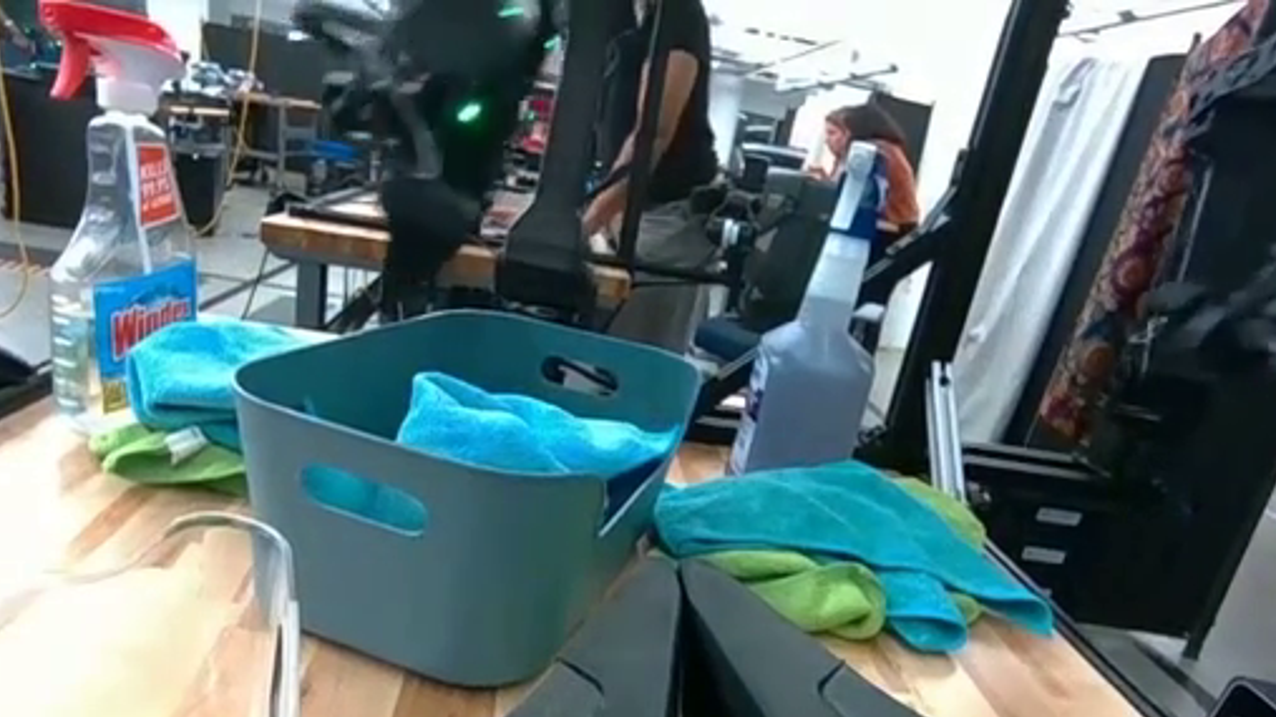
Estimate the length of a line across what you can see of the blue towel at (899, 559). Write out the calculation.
Real size ≈ 24.4 cm
Edges: (700, 483), (1050, 617)
Size in pixels = √((1050 - 700)² + (617 - 483)²) = 375 px
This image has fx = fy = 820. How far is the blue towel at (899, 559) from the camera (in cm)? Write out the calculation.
Distance = focal length × real size / size in pixels = 820 × 24.4 / 375 = 53.4 cm
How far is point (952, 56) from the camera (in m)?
4.747
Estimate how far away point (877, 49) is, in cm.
479.3
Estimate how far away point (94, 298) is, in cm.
53.1
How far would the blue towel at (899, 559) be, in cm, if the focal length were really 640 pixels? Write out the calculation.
Distance = focal length × real size / size in pixels = 640 × 24.4 / 375 = 41.6 cm
